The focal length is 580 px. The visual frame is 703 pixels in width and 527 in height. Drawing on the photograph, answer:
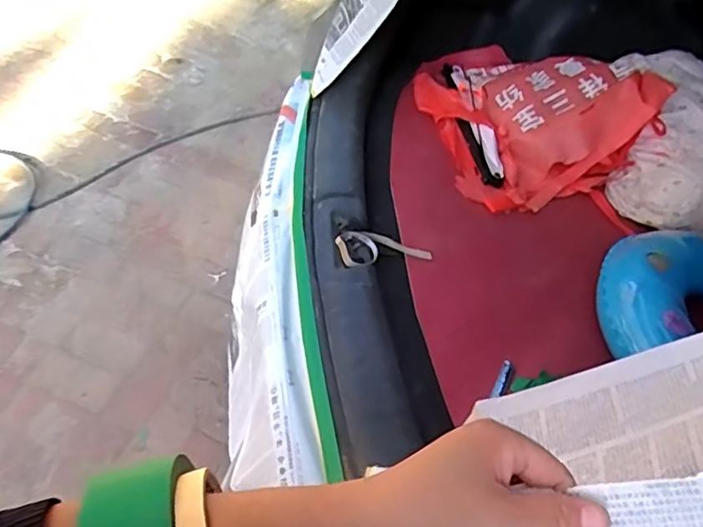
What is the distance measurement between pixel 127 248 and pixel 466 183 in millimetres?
1210

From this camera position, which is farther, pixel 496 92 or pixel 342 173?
pixel 496 92

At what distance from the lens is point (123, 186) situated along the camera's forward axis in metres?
2.11

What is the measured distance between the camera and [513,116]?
4.158ft

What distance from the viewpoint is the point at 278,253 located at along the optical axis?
1.03 metres

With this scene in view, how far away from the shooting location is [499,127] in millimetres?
1269

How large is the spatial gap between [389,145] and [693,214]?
0.64m

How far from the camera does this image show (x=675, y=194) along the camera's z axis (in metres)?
1.17

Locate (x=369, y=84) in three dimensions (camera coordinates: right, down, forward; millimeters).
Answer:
(41, -394, 1273)

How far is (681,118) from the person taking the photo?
3.956ft

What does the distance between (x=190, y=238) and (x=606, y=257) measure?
51.83 inches

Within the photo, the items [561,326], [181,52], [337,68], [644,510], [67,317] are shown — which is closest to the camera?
[644,510]

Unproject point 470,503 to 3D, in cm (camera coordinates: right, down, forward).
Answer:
(6.0, 12.0, 28.8)

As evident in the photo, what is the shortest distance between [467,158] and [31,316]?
1355 millimetres

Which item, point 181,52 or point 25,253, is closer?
point 25,253

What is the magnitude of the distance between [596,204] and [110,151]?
172.0cm

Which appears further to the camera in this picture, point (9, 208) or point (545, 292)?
point (9, 208)

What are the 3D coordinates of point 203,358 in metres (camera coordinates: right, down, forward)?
(-0.438, 0.282, 1.704)

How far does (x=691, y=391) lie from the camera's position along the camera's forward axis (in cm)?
45.1

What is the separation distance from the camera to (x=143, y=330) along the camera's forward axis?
69.26 inches

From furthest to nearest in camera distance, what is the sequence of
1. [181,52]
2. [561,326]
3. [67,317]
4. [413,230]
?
1. [181,52]
2. [67,317]
3. [413,230]
4. [561,326]

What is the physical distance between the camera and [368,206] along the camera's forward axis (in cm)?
111.3

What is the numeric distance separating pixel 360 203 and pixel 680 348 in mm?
705
